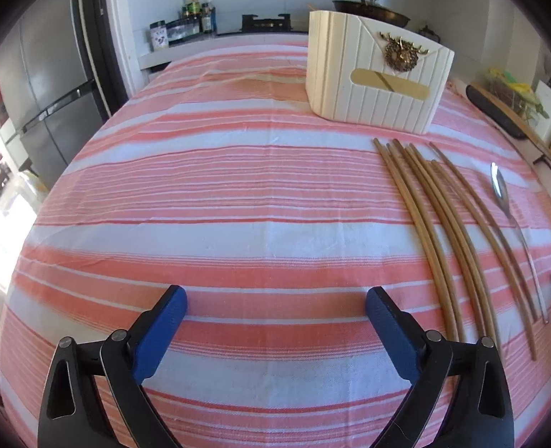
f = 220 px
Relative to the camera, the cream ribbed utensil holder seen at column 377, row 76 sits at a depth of 16.9 cm.
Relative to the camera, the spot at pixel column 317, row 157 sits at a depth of 17.8 cm.
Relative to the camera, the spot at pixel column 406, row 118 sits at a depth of 20.3 cm.
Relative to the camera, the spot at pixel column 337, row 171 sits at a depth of 16.8 cm.
